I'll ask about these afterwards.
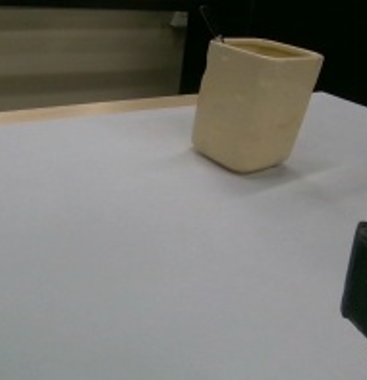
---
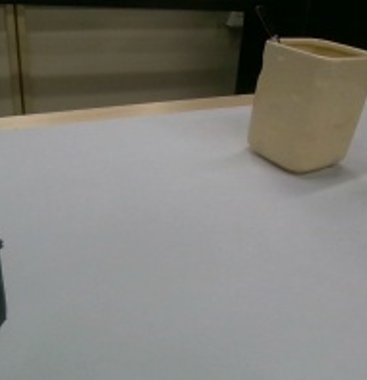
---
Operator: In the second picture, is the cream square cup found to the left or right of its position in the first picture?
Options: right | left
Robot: right
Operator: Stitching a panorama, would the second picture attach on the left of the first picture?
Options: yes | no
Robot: yes
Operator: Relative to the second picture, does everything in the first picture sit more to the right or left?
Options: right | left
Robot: left
